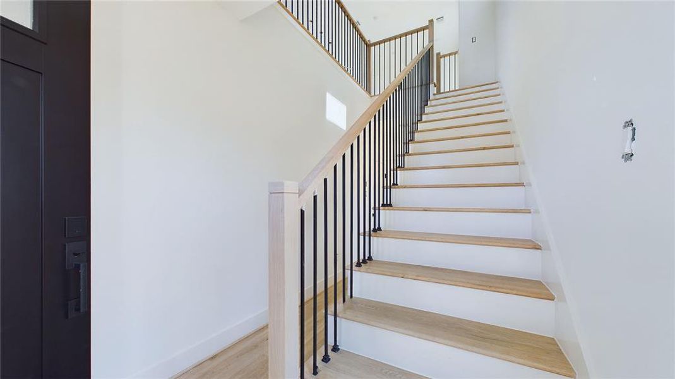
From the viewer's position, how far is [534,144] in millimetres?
1655

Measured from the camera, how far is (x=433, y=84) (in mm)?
4637

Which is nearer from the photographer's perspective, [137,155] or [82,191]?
[82,191]

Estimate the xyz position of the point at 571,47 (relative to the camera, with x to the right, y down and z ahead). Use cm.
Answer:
(93, -56, 111)

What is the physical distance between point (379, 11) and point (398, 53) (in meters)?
1.19

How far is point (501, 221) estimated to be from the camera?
1707mm

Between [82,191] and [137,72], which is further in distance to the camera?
[137,72]

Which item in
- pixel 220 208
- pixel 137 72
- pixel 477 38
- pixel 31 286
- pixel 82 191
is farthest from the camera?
pixel 477 38

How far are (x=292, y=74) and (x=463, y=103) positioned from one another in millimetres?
2150

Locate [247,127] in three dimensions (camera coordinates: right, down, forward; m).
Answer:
(-0.68, -0.47, 2.10)

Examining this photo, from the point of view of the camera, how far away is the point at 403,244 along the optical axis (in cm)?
173

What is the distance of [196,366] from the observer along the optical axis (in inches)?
65.9

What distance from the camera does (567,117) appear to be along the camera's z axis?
1.14 meters

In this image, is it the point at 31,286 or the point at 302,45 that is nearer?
the point at 31,286

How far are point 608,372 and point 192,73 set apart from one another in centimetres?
227

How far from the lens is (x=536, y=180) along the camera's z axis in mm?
1588

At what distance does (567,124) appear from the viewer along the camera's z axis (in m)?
1.14

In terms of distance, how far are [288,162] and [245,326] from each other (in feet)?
4.48

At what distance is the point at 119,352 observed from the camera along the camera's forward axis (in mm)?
1354

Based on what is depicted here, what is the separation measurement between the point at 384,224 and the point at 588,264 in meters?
1.23

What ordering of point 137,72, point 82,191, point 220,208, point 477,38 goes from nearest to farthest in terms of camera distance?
point 82,191
point 137,72
point 220,208
point 477,38

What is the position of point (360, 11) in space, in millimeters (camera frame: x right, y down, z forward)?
(440, -3358, 5230)

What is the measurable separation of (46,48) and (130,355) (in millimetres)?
1414
